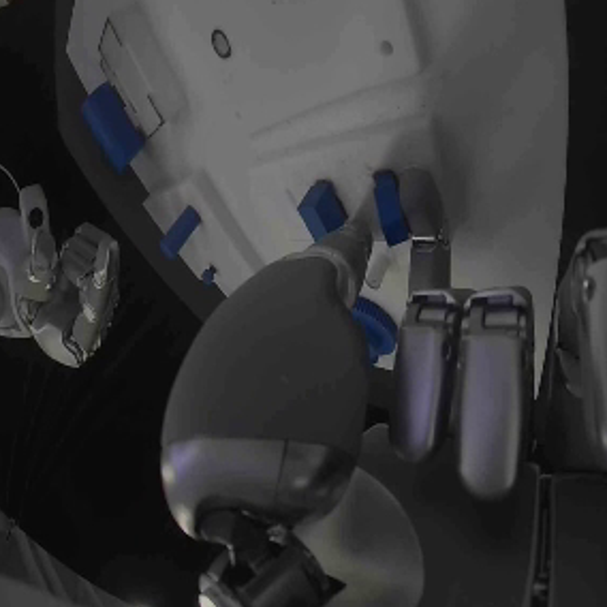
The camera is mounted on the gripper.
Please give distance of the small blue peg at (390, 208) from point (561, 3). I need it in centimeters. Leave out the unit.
8.5
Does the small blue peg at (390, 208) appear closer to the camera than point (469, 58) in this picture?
no
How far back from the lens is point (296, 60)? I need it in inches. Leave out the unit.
4.0
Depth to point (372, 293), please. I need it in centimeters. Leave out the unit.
20.6
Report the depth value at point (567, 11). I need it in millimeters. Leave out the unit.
42
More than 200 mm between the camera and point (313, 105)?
no
